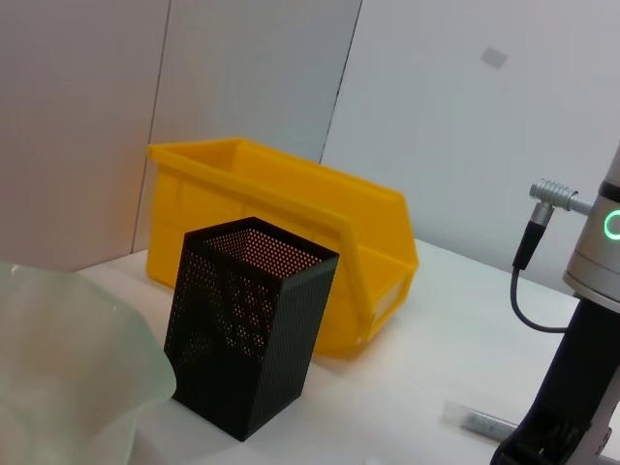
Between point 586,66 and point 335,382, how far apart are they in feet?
1.82

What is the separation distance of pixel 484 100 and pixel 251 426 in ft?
1.98

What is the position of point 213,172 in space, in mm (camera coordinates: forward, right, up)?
(457, -70, 48)

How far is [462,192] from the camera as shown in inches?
33.22

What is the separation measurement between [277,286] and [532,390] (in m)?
0.30

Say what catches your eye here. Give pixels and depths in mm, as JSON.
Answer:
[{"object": "pen holder", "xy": [247, 325], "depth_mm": 339}, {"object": "art knife", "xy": [480, 418], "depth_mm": 424}, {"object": "trash can", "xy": [291, 202], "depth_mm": 434}]

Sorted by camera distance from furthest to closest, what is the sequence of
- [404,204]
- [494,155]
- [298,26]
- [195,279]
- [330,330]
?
[494,155]
[298,26]
[404,204]
[330,330]
[195,279]

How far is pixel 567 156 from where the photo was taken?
2.564ft

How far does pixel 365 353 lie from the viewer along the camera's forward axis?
49.7 centimetres

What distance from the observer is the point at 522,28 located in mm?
765

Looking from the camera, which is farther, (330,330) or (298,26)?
(298,26)

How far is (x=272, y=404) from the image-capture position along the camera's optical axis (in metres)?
0.38

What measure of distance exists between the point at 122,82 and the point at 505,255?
584 mm

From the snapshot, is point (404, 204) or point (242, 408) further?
point (404, 204)

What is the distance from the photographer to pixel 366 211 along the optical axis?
550 millimetres

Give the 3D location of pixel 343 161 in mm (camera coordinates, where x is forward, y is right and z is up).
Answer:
(902, 61, 113)

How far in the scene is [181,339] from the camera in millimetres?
364

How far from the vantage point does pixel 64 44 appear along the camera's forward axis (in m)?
0.42
